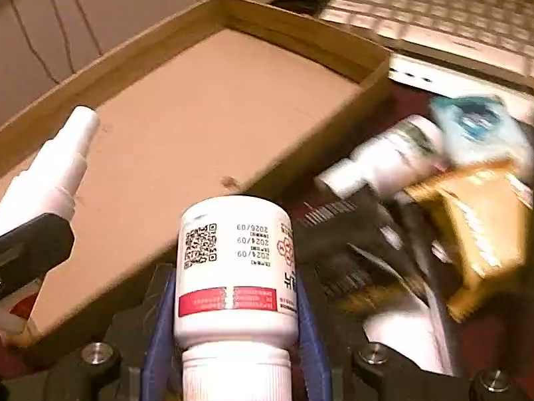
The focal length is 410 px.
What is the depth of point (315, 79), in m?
0.32
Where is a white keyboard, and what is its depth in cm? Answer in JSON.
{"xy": [503, 31], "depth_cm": 27.1}
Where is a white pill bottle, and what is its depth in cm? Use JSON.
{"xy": [234, 304], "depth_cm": 9.7}
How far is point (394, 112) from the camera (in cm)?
27.9
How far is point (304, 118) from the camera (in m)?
0.29
